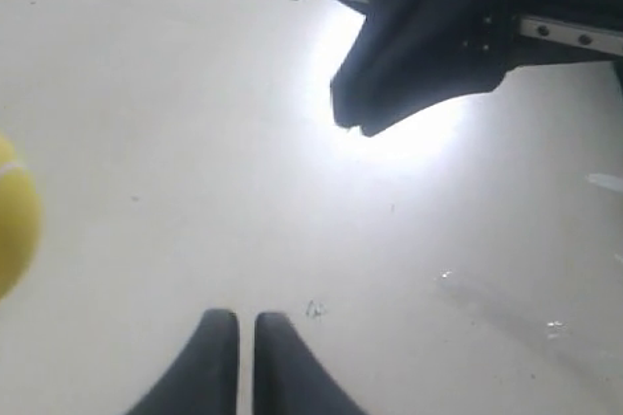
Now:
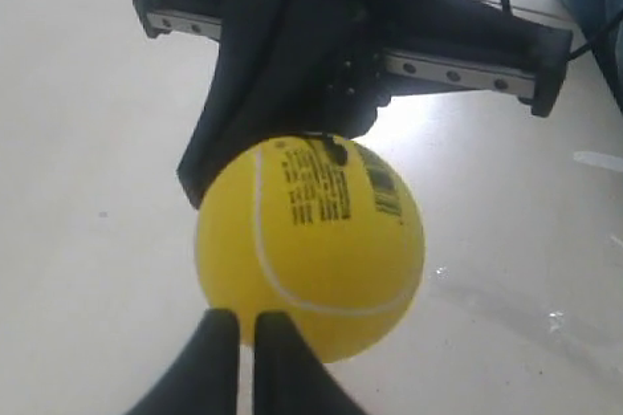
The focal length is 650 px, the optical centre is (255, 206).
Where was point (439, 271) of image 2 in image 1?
[445, 274]
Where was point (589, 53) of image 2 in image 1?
[614, 80]
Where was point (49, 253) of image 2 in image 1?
[82, 230]
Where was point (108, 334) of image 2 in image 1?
[130, 306]
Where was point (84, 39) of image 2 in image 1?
[126, 35]
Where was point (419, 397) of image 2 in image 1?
[414, 387]
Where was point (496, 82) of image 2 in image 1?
moved
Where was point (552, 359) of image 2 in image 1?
[545, 365]
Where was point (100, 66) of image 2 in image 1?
[139, 62]
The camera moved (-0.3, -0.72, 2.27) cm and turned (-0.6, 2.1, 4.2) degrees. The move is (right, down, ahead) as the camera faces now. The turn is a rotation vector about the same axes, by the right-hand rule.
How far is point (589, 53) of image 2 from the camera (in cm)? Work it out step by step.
Match in image 1: (614, 80)
Lens distortion: small
Corrected for the turn = (614, 80) rotated by (0.6, -2.1, -4.2) degrees = (574, 51)
Parallax in x = 574 - 589 = -15 px
Pixels from centre = 574 - 255 = 319 px
Depth = (focal length * move right - pixels from centre * move ahead) / parallax = (650 * (-0.3) - 319 * 2.27) / (-15) = (-195 - 724.13) / (-15) = -919.13 / (-15) = 61.3 cm
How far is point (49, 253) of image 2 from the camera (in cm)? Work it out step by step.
Match in image 1: (82, 230)
Lens distortion: small
Corrected for the turn = (82, 230) rotated by (0.6, -2.1, -4.2) degrees = (58, 237)
Parallax in y = 237 - 253 = -16 px
Pixels from centre = 237 - 206 = 31 px
Depth = (focal length * move down - pixels from centre * move ahead) / parallax = (650 * (-0.72) - 31 * 2.27) / (-16) = (-468 - 70.37) / (-16) = -538.37 / (-16) = 33.6 cm
